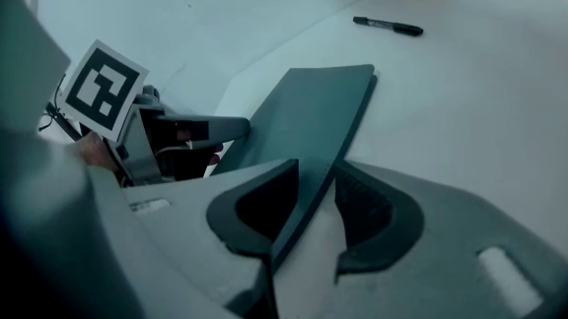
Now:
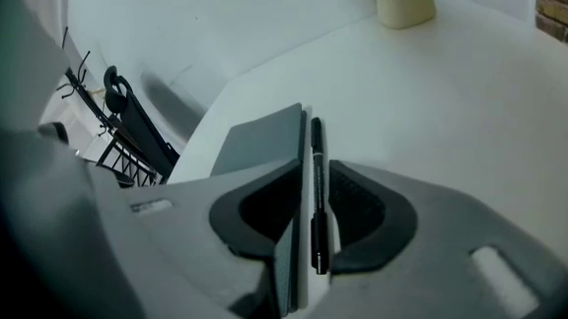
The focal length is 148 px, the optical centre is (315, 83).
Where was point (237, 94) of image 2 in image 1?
[250, 84]
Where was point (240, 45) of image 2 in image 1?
[243, 32]
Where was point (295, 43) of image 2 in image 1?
[308, 23]
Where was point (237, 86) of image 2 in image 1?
[245, 78]
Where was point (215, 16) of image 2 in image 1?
out of view
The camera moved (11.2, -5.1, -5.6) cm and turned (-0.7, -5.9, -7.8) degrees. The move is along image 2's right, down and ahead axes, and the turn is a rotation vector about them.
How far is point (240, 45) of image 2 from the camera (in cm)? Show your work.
Same point in image 1: (243, 32)
Lens distortion: too large to triangulate
Depth ≈ 47.4 cm
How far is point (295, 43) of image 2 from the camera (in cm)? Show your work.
Same point in image 1: (308, 23)
Lens distortion: small
Without the rotation = (308, 23) rotated by (0.7, 5.9, 7.8) degrees = (332, 21)
Disparity in x = 332 − 295 = 37 px
Pixels from centre = 332 − 315 = 17 px
Depth = (focal length × move right − pixels from centre × move ahead) ÷ disparity = (148 × 11.2 − 17 × (-5.6)) ÷ 37 = (1657.6 − (-95.2)) ÷ 37 = 1752.8 ÷ 37 = 47.4 cm
